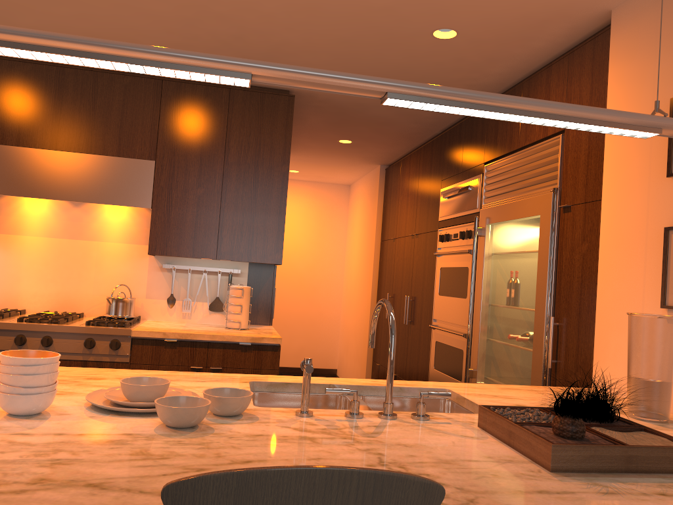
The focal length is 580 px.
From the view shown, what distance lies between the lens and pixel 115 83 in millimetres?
3824

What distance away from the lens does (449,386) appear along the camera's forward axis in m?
2.30

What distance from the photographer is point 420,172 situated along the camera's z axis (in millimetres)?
5234

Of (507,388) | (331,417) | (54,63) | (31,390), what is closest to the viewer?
(31,390)

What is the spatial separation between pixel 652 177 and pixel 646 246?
10.7 inches

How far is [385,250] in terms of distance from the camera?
619 cm

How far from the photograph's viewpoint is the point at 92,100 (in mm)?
3793

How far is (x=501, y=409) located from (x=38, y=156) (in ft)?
10.9

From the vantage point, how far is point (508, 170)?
141 inches

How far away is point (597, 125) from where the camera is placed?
1.77 m

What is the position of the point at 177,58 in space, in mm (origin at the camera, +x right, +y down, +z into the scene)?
(-415, -506, 1524)

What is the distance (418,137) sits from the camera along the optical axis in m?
5.13

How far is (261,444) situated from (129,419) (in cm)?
37

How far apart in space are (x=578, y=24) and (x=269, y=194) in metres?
2.14

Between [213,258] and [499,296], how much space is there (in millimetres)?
1864

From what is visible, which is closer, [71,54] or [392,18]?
[71,54]

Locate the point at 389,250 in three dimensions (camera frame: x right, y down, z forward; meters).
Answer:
(0.55, -0.02, 6.04)

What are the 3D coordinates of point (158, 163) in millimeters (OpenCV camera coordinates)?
(-1177, -590, 3860)

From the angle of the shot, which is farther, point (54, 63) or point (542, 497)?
point (54, 63)

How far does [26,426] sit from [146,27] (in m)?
2.46

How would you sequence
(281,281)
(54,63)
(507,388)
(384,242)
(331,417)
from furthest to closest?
(281,281) → (384,242) → (54,63) → (507,388) → (331,417)

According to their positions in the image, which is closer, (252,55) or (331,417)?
(331,417)

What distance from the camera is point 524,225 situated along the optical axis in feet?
10.8
